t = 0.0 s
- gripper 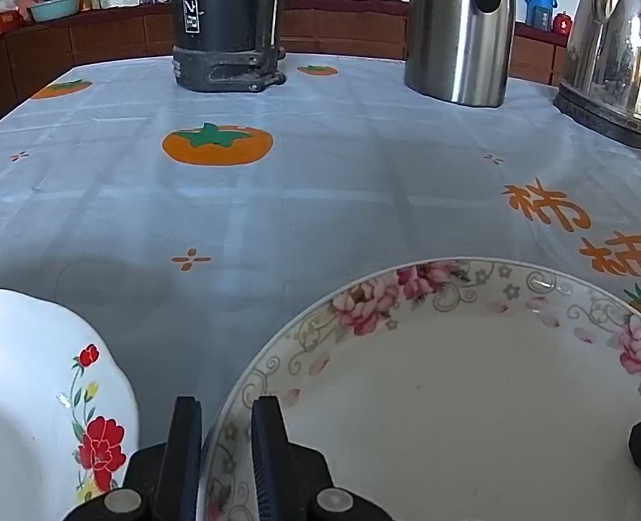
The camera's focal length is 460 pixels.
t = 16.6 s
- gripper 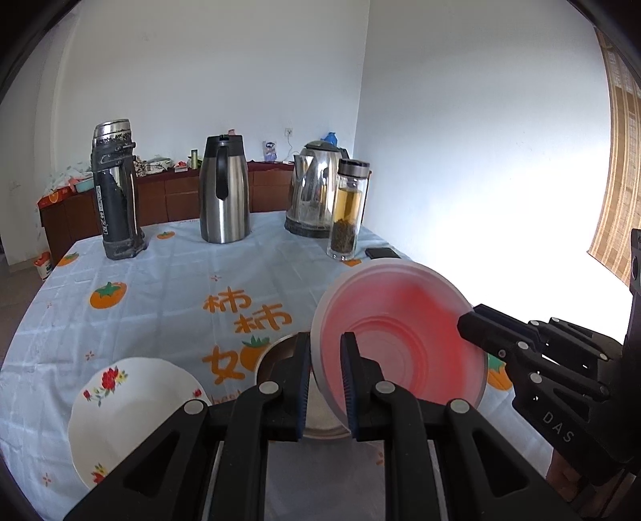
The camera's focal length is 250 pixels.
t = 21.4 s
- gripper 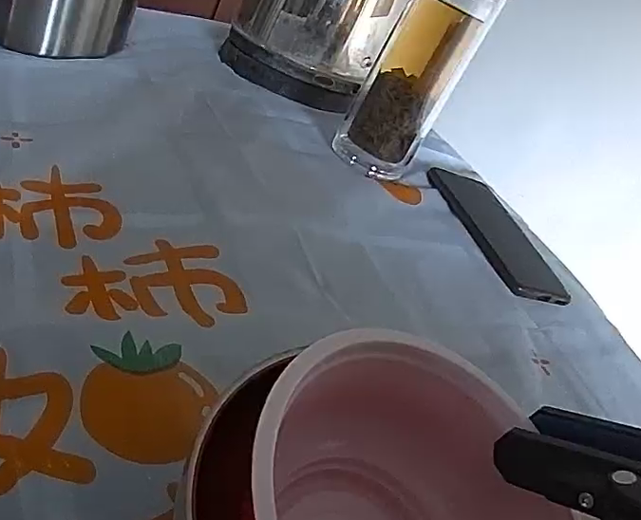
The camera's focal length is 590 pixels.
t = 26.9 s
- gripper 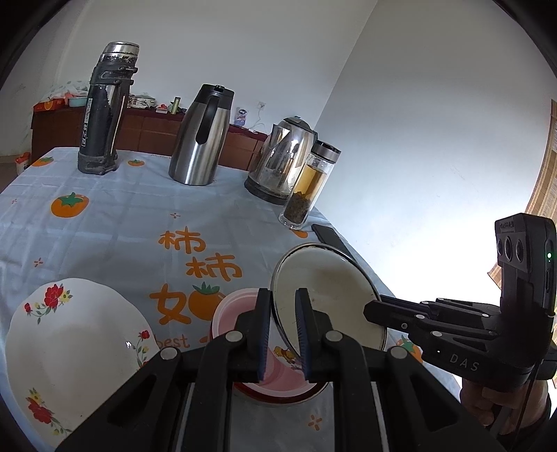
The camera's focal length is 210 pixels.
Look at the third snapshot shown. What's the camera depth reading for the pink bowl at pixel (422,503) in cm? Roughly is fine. Approximately 18 centimetres
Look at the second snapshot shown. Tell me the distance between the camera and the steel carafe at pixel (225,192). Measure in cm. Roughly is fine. Approximately 47 centimetres
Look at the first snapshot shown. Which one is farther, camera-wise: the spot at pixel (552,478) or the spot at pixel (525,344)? The spot at pixel (525,344)
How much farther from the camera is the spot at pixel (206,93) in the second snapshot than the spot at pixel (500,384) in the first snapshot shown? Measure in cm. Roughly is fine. 153 centimetres
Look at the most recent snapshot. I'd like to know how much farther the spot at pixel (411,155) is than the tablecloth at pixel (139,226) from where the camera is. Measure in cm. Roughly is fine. Approximately 110 centimetres
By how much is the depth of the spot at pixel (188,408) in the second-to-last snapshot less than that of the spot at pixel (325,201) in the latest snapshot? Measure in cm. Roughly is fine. 211 centimetres
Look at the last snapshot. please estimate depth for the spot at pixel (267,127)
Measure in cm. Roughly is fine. Approximately 238 centimetres
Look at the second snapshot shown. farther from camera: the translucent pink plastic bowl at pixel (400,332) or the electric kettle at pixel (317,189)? The electric kettle
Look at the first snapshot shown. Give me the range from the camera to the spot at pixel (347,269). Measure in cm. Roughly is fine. Approximately 24 centimetres
